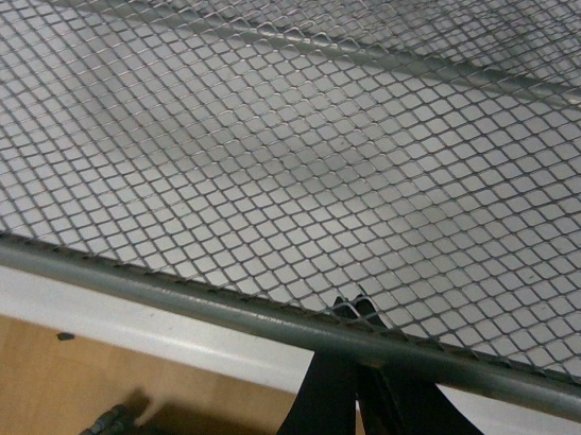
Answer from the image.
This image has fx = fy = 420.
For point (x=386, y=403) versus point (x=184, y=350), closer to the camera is point (x=386, y=403).
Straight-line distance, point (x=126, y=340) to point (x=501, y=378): 5.9in.
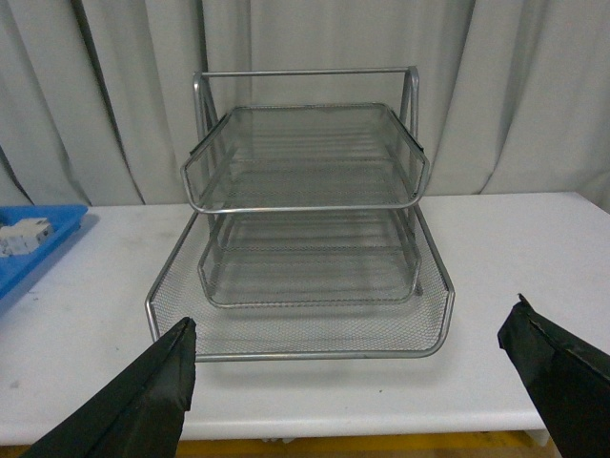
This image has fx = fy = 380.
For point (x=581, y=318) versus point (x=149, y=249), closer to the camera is point (x=581, y=318).
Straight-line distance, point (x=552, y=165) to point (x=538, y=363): 28.9in.
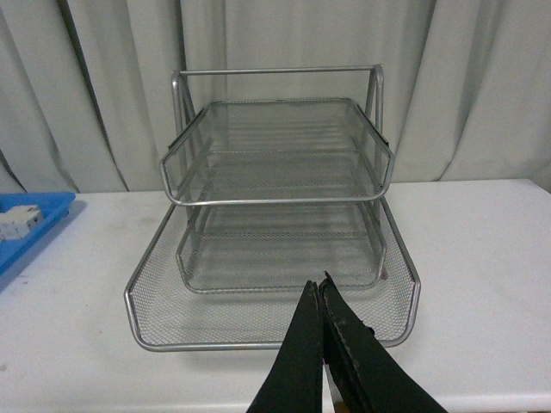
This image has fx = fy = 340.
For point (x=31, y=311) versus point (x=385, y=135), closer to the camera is point (x=31, y=311).
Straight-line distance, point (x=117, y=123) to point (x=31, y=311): 14.0in.
